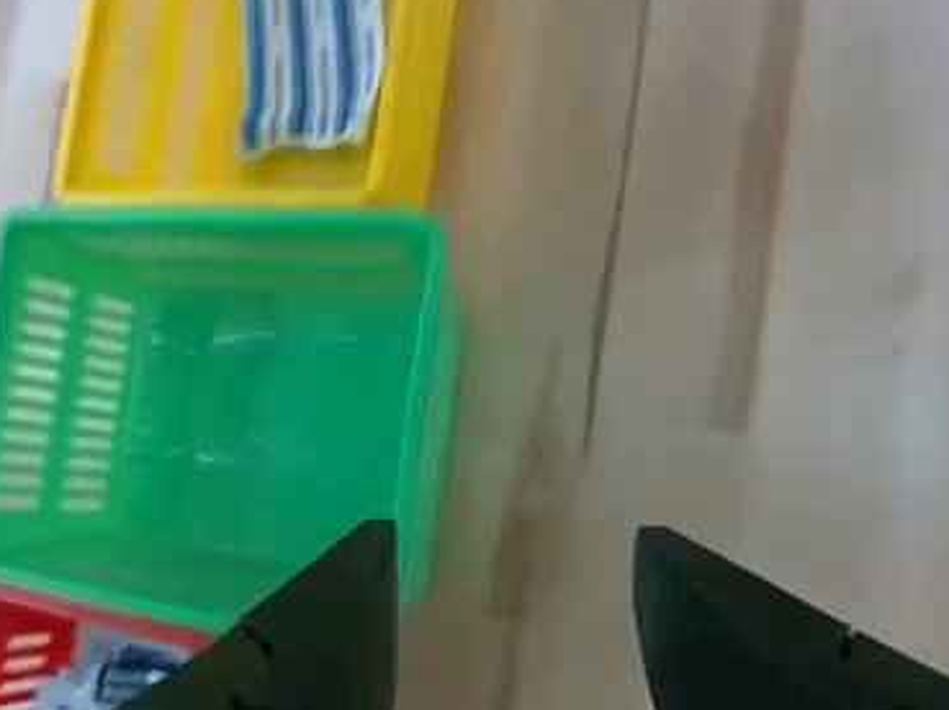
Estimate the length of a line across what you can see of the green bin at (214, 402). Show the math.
Real span ≈ 11.1 cm
Opposite edges: (187, 624), (226, 211)
Apparent span = √((226 − 187)² + (624 − 211)²) = 415 px
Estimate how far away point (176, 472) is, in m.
0.292
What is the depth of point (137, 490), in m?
0.296
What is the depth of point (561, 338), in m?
0.251
